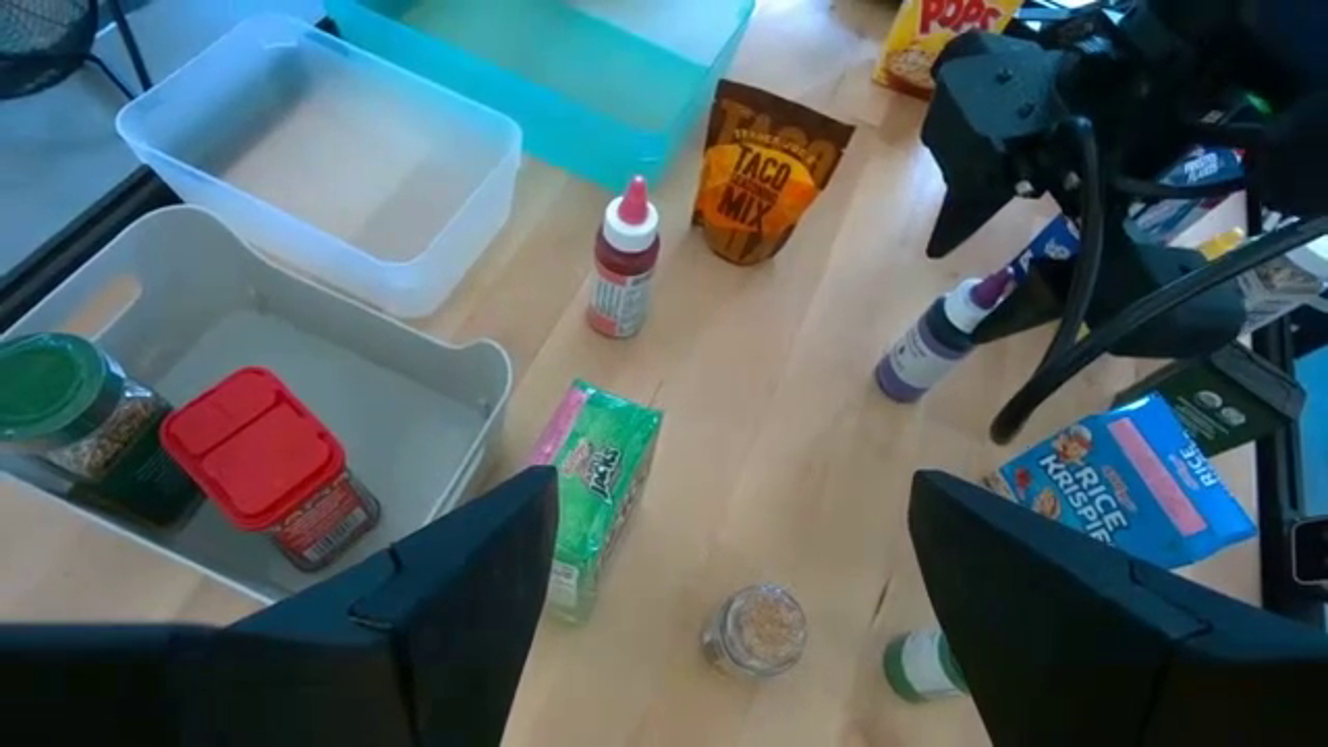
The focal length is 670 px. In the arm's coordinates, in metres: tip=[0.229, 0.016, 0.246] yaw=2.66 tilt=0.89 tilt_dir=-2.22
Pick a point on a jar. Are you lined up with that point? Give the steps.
Jar: at (75, 424)
Where the gripper would land, going straight down: (587, 678)
Gap right in the image ≈ -0.198 m
Gap up in the image ≈ 0.069 m
Image right, in the arm's axes = (cos(yaw), sin(yaw)) = (cos(2.66), sin(2.66)) = (-0.886, 0.463)
Image up, in the arm's axes = (-sin(yaw), cos(yaw)) = (-0.463, -0.886)
Move = gap right · image right + gap up · image up = -0.198 · (-0.886, 0.463) + 0.069 · (-0.463, -0.886) = (0.143, -0.153) m
New position = tip + move = (0.229, 0.016) + (0.143, -0.153) = (0.372, -0.137) m
Length of the move = √(0.143² + (-0.153)²) = 0.209 m
Lined up (within 0.02 m)? 0.209 ≥ 0.02, so no
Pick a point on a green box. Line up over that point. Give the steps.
Green box: at (602, 488)
Where the gripper would land, going straight down: (587, 678)
Gap right in the image ≈ -0.009 m (as if seen from straight overhead; perspective puts the point's pixel right of the landing spot)
Gap up in the image ≈ 0.051 m
Image right, in the arm's axes = (cos(yaw), sin(yaw)) = (cos(2.66), sin(2.66)) = (-0.886, 0.463)
Image up, in the arm's axes = (-sin(yaw), cos(yaw)) = (-0.463, -0.886)
Move = gap right · image right + gap up · image up = -0.009 · (-0.886, 0.463) + 0.051 · (-0.463, -0.886) = (-0.016, -0.049) m
New position = tip + move = (0.229, 0.016) + (-0.016, -0.049) = (0.213, -0.033) m
Length of the move = √((-0.016)² + (-0.049)²) = 0.052 m
Lined up already (within 0.02 m)? 0.052 ≥ 0.02, so no
